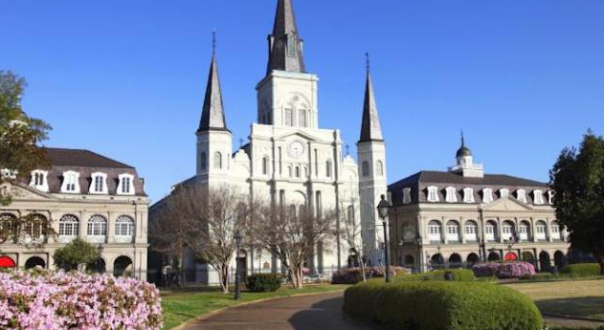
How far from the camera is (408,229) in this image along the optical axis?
2794 inches

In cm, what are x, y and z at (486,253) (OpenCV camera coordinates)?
(2260, 1077, 7152)

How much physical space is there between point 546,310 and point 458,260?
178ft

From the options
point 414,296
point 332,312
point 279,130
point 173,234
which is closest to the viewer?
point 414,296

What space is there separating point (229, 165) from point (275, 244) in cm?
1870

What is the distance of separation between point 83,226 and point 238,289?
30.0 m

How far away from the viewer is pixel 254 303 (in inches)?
1111

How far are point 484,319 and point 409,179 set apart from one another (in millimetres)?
63859

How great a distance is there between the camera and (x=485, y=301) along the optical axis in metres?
12.6

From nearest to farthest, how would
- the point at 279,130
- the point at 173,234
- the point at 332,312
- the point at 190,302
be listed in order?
the point at 332,312
the point at 190,302
the point at 173,234
the point at 279,130

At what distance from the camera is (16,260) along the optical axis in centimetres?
5187

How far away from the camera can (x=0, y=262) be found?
168ft

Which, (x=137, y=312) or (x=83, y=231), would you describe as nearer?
(x=137, y=312)

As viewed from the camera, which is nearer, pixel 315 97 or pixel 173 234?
pixel 173 234

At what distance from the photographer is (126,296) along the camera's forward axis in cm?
1145

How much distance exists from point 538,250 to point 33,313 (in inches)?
2904

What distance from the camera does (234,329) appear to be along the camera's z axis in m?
17.3

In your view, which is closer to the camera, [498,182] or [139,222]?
[139,222]

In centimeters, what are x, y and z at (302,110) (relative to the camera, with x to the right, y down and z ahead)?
(11, -656, 7035)

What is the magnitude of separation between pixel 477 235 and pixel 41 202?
162 feet

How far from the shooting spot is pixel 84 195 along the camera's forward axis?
179 feet

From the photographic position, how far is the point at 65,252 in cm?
4673

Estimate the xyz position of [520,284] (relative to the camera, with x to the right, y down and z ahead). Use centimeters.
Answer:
(1288, 706, 3450)
